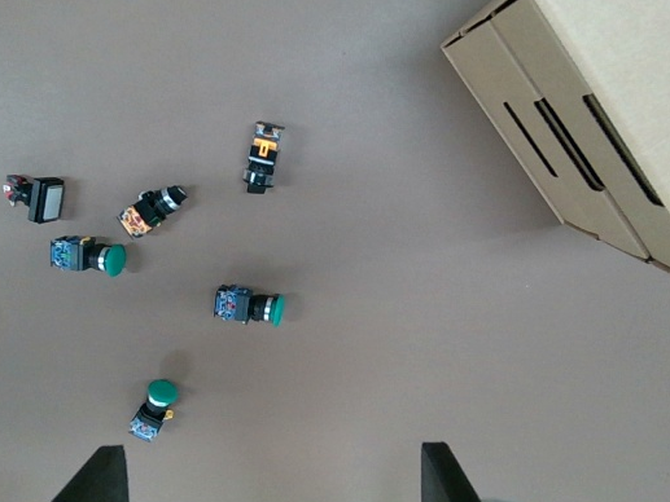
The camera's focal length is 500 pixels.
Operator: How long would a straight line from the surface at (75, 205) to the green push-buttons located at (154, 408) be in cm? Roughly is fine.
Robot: 27 cm
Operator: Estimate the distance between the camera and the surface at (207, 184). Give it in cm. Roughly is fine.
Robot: 57 cm
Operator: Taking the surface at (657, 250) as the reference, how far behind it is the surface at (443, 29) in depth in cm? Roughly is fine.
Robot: 14 cm
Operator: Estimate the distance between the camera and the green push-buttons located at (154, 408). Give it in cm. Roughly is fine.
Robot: 62 cm
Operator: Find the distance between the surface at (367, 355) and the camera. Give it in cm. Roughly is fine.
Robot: 62 cm
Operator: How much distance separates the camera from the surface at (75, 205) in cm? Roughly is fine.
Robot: 58 cm
